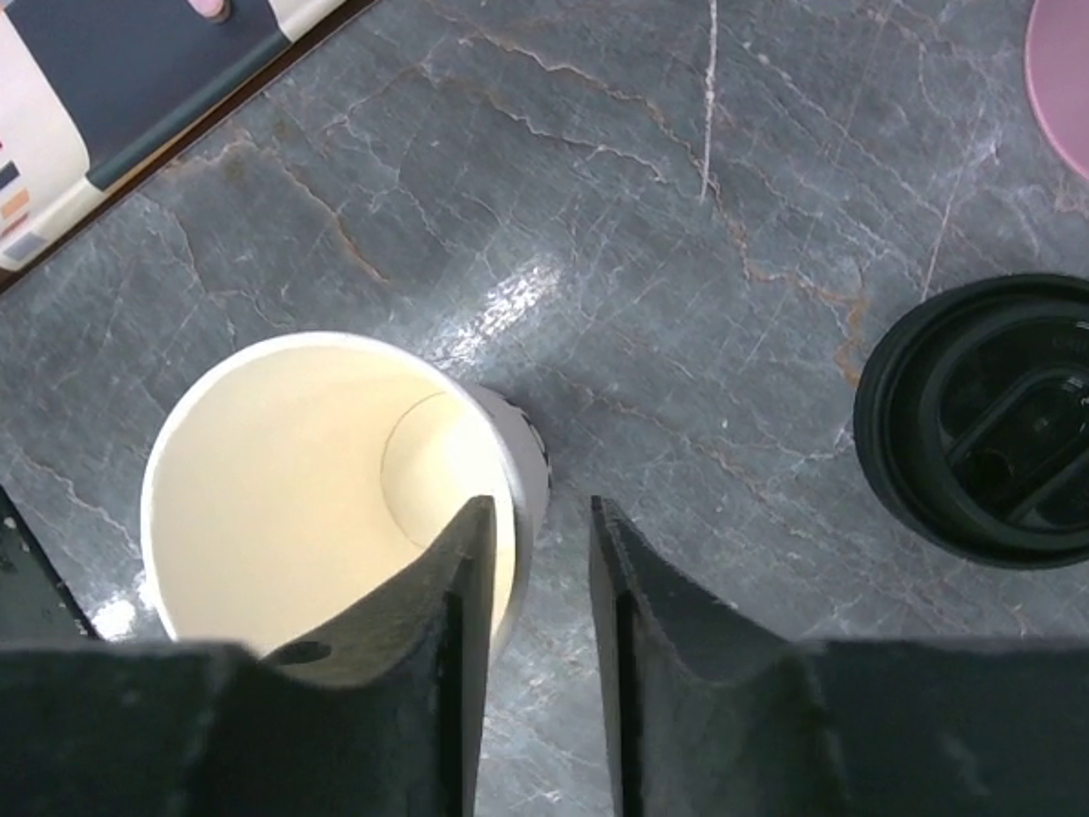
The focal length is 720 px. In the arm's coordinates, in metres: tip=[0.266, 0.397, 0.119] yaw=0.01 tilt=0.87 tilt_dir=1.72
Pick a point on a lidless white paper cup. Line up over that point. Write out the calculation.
Lidless white paper cup: pixel (318, 498)
Going straight down, the gripper lands at: (593, 474)
Error right in the image ≈ -0.074 m
Error up in the image ≈ -0.003 m
Image right, in the arm's axes = (cos(yaw), sin(yaw)) = (cos(0.01), sin(0.01)) = (1.000, 0.010)
Image up, in the arm's axes = (-sin(yaw), cos(yaw)) = (-0.010, 1.000)
Move = error right × image right + error up × image up = -0.074 × (1.000, 0.010) + (-0.003) × (-0.010, 1.000) = (-0.074, -0.004) m
Target = tip + move = (0.266, 0.397) + (-0.074, -0.004) = (0.192, 0.393) m
Length of the move = √((-0.074)² + (-0.004)²) = 0.074 m
Lined up to begin with (within 0.02 m)? 0.074 ≥ 0.02, so no
